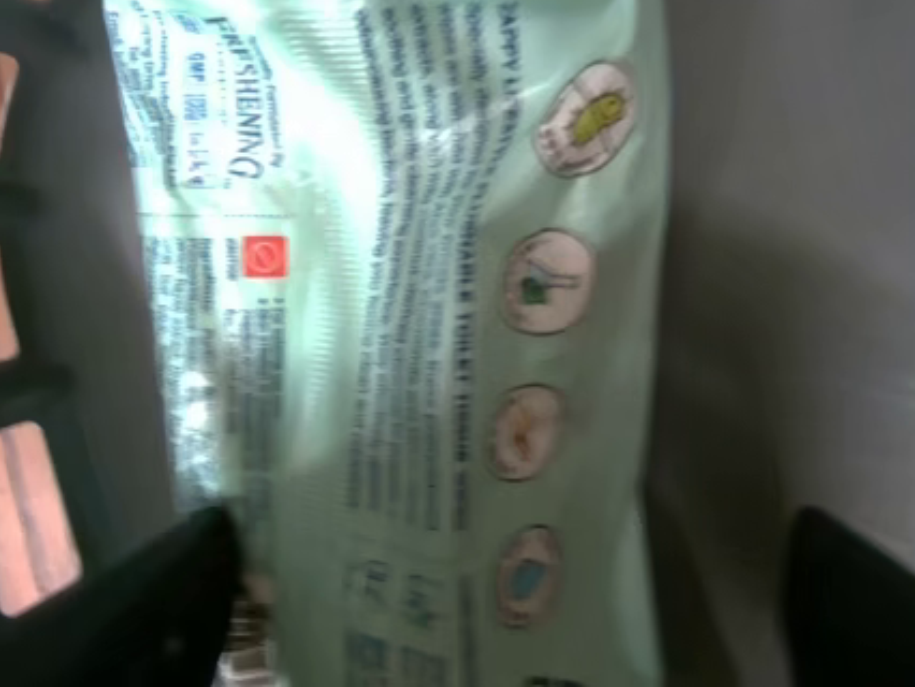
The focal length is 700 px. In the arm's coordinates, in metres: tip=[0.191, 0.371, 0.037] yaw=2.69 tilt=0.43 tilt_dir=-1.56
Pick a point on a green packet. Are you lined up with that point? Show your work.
Green packet: at (394, 76)
Going straight down, the gripper lands at: (492, 549)
Error right in the picture ≈ -0.007 m
Error up in the picture ≈ 0.059 m
Picture right, in the arm's axes = (cos(yaw), sin(yaw)) = (cos(2.69), sin(2.69)) = (-0.900, 0.436)
Picture up, in the arm's axes = (-sin(yaw), cos(yaw)) = (-0.436, -0.900)
Move = error right × picture right + error up × picture up = -0.007 × (-0.900, 0.436) + 0.059 × (-0.436, -0.900) = (-0.019, -0.056) m
New position = tip + move = (0.191, 0.371) + (-0.019, -0.056) = (0.172, 0.315) m
Distance to move = √((-0.019)² + (-0.056)²) = 0.059 m
Lined up (within 0.02 m)? 0.059 ≥ 0.02, so no
